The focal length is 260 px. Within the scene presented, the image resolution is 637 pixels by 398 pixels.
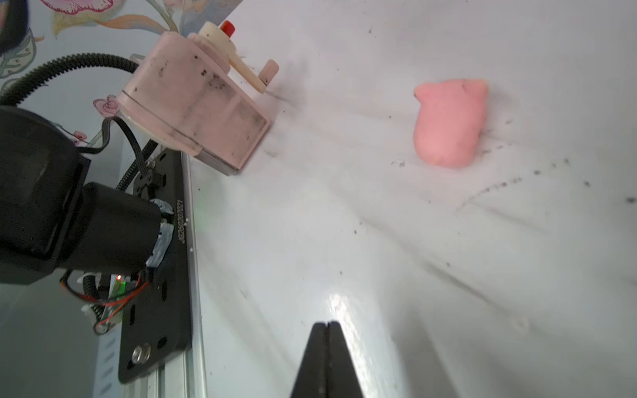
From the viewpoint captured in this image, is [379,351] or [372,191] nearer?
[379,351]

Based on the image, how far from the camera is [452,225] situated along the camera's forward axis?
127 mm

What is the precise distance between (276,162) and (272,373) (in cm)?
13.1

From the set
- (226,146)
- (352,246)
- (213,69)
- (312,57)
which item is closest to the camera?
(352,246)

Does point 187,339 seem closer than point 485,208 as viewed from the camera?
No

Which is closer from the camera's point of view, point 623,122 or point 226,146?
point 623,122

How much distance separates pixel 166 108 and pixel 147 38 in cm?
33.6

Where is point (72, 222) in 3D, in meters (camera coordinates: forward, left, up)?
(0.185, 0.169, -0.015)

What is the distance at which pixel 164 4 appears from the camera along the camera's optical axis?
37.4 cm

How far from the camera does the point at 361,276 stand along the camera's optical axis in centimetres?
14.3

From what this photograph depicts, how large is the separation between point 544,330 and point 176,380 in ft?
0.70

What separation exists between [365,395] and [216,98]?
0.611 ft

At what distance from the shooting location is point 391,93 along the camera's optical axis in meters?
0.17

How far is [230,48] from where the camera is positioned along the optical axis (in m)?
0.19

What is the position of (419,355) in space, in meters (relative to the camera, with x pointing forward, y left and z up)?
(0.118, -0.045, -0.065)

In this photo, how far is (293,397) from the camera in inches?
2.54

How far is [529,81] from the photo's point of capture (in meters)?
0.13

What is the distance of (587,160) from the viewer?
108 mm

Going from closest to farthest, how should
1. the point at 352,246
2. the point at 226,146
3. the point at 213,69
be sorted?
1. the point at 352,246
2. the point at 213,69
3. the point at 226,146

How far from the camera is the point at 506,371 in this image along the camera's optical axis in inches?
4.01

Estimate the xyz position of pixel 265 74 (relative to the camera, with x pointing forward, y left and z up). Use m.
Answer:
(0.219, 0.045, 0.099)

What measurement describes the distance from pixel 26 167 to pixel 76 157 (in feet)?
0.11

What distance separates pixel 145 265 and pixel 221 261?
73 mm
